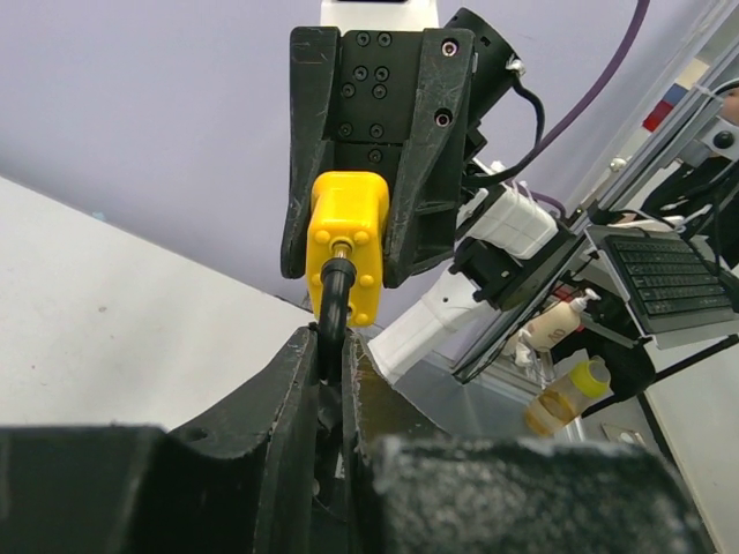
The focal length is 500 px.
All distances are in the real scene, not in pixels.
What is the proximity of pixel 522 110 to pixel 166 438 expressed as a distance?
804 millimetres

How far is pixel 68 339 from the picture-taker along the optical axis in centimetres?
65.6

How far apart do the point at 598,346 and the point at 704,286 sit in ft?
2.57

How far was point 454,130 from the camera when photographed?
0.22 m

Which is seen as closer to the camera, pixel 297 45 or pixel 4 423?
pixel 297 45

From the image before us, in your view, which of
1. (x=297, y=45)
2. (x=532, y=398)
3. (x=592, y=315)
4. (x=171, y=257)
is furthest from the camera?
(x=592, y=315)

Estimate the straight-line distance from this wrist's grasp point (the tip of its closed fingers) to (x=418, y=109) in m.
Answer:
0.11

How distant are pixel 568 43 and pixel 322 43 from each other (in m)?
0.62

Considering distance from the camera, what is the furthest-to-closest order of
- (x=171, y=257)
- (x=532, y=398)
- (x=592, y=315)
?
1. (x=592, y=315)
2. (x=532, y=398)
3. (x=171, y=257)

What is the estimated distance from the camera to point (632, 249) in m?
0.72

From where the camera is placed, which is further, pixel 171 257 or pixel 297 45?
pixel 171 257

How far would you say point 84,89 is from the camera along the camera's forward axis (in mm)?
769

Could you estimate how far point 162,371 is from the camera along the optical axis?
68.9 centimetres

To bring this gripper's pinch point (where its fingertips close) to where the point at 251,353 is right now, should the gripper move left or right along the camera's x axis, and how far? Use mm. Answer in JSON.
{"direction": "left", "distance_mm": 176}

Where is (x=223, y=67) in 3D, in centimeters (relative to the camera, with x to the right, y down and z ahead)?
(-21.7, -31.1, 73.3)

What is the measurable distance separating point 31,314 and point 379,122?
64.3cm

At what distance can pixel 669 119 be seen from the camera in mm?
681

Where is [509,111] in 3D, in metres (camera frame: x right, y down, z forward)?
(0.209, -0.247, 0.757)

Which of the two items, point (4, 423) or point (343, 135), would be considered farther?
point (4, 423)

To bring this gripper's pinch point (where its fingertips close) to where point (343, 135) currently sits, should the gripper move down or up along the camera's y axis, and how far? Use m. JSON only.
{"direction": "up", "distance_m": 0.085}

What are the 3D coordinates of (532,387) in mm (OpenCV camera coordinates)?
(344, 233, 1064)

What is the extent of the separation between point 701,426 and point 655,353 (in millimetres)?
863

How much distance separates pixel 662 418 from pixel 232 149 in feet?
9.04

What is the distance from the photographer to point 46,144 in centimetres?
82.7

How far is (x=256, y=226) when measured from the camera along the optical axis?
880 millimetres

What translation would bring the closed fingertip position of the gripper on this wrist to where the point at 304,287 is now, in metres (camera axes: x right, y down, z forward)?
(-0.112, 0.002, 0.790)

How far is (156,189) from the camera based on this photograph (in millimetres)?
856
